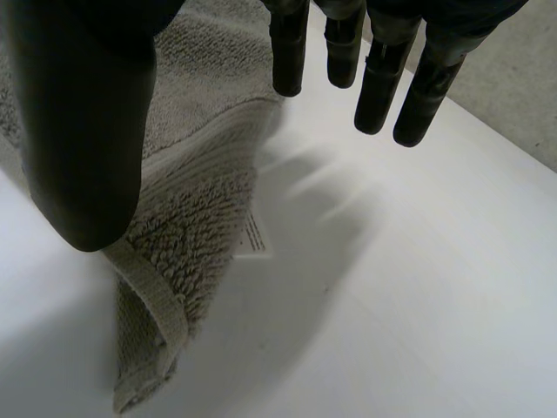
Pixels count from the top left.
Find the depth of point (412, 298). Use centimetres. Leave out the unit. -> 17.5
Find the depth of point (449, 153). Use centimetres. Leave out the unit. -> 35.9
Find the depth of point (161, 359). Use centimetres. Leave out the unit. -> 10.6
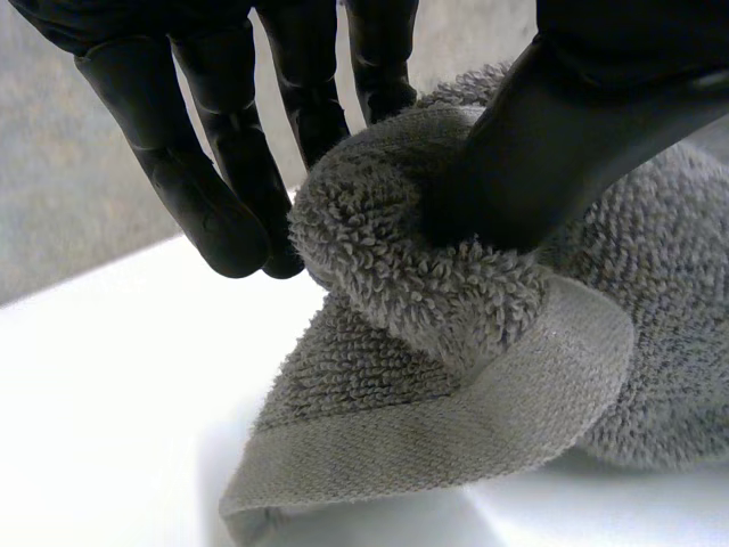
Find the depth of point (82, 267). Use centimetres. Leave out the unit. -> 58.6
Find the depth of point (67, 302). Use centimetres. Leave out the unit. -> 52.6
Find the depth of point (304, 173). Use centimetres. Leave out the unit. -> 67.2
